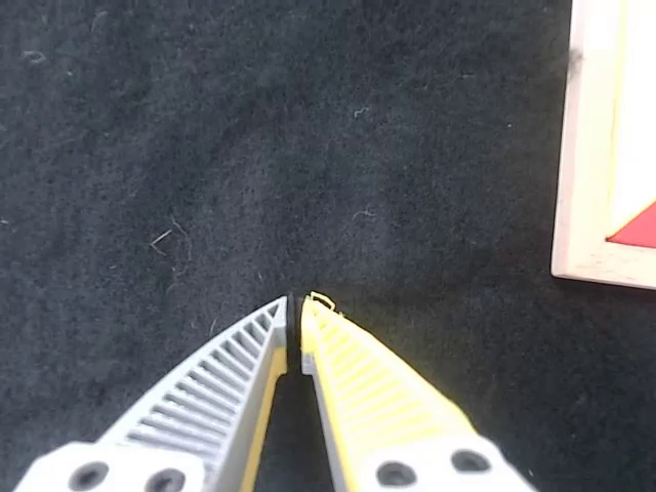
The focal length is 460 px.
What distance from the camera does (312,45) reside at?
131mm

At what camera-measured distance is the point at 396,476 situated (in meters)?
0.07

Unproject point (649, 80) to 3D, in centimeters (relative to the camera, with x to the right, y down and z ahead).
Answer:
(9.1, -4.4, 12.7)

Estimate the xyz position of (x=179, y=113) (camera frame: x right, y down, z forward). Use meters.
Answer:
(-0.038, -0.036, 0.131)

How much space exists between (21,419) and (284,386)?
7.3cm

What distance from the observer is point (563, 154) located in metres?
0.13

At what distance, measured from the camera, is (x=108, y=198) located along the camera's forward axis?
0.424 ft

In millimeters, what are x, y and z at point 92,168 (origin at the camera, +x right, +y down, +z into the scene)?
(-62, -20, 130)

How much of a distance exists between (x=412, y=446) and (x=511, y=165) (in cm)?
8.5

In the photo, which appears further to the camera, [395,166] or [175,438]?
[395,166]

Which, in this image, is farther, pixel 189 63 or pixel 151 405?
pixel 189 63

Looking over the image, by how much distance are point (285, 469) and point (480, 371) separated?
0.192 ft

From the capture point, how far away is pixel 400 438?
80mm

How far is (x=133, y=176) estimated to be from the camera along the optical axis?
13.0 cm

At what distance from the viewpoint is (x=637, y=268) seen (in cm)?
12.4

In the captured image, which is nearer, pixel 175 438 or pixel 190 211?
pixel 175 438

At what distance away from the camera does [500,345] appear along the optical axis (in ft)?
0.41

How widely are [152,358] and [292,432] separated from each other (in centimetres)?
4.3

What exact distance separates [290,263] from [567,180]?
0.256 ft

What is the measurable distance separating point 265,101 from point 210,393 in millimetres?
80

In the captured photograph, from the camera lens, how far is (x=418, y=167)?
0.421 ft
